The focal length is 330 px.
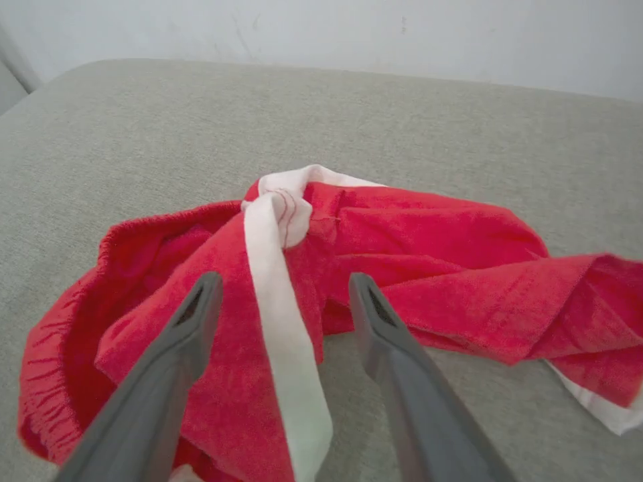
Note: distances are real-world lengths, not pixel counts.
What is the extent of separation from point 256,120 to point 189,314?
0.22m

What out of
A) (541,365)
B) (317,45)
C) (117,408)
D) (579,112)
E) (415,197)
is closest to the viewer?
(117,408)

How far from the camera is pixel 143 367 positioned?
6.8cm

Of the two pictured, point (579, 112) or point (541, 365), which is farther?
point (579, 112)

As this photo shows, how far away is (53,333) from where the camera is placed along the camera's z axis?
125 millimetres

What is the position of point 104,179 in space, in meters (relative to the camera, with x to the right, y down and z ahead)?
(-0.173, -0.049, 0.245)

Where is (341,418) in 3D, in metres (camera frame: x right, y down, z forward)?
(0.009, 0.079, 0.148)

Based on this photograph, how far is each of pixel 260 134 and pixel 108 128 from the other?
0.512ft

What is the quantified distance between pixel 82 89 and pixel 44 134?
3.36 inches

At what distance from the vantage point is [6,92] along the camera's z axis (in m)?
0.79

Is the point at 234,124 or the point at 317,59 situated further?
the point at 317,59

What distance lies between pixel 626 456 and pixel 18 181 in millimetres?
433

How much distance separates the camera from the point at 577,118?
0.25 meters

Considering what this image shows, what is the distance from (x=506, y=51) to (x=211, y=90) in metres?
0.36

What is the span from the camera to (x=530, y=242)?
17.6 centimetres

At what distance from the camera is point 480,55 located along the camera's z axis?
0.44m

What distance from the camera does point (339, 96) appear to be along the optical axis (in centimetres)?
28.7

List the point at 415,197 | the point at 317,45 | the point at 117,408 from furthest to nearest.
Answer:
the point at 317,45 → the point at 415,197 → the point at 117,408

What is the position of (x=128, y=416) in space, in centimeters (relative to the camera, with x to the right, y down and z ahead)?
(-3.7, 3.4, 5.9)

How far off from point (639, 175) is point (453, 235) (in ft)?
0.45

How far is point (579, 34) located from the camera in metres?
0.38

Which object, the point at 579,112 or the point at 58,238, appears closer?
the point at 58,238

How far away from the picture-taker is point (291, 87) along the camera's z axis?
30.1 cm
